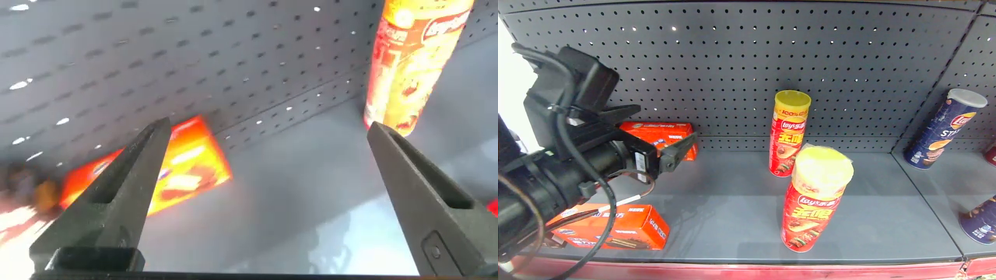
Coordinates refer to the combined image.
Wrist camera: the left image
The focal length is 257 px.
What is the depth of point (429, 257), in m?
0.08
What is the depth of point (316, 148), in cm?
37.5
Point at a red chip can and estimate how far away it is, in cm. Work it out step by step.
Pixel: (412, 63)
Edge pixels: (373, 51), (442, 69)
Size in pixels = sqrt((442 - 373)^2 + (69 - 51)^2) = 71 px
Physical size ≈ 7.2 cm
Depth = focal length * physical size / size in pixels = 257 * 7.2 / 71 = 26.1 cm
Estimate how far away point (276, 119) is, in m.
0.38
